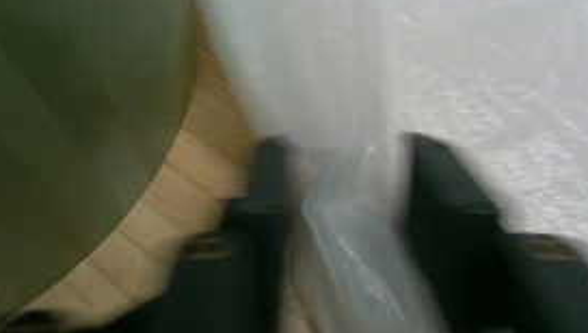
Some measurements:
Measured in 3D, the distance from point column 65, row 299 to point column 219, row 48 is 7.1 centimeters.
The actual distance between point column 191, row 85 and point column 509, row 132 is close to 8.1 centimeters.
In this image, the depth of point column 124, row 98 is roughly 9.5 centimeters.
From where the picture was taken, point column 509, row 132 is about 10.2 centimeters away.
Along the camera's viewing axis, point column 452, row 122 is 10.6 centimeters out.
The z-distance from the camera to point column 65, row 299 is 10.5 centimeters.
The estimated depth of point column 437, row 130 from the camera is 10.5 centimeters.
